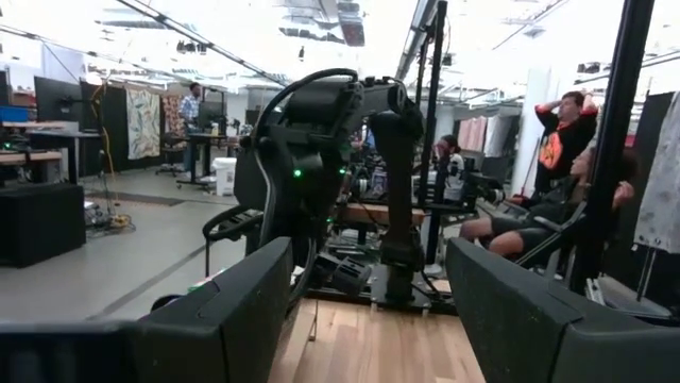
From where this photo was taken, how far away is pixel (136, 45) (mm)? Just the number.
5401

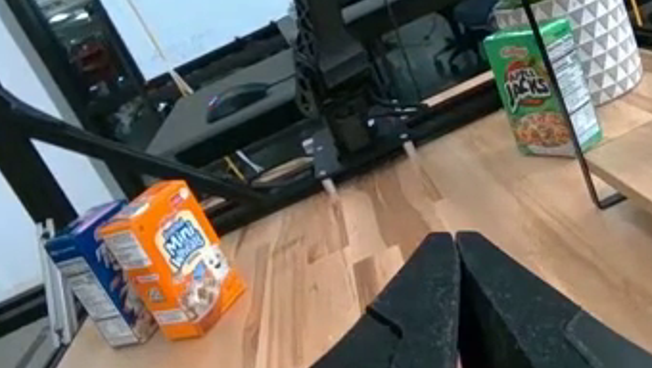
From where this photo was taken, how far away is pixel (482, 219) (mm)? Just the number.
530

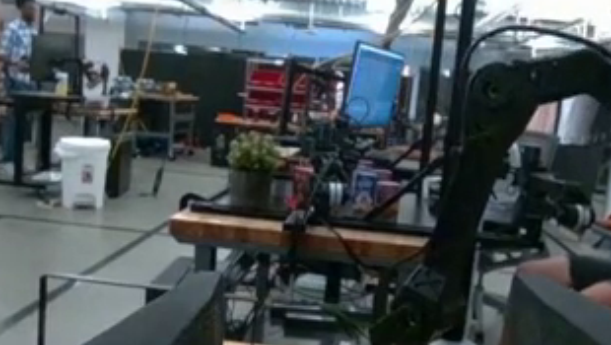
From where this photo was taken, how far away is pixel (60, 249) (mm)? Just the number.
4574

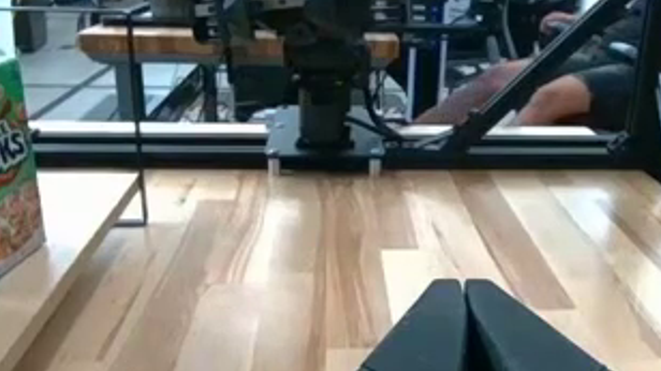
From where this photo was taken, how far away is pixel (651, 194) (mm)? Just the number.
697

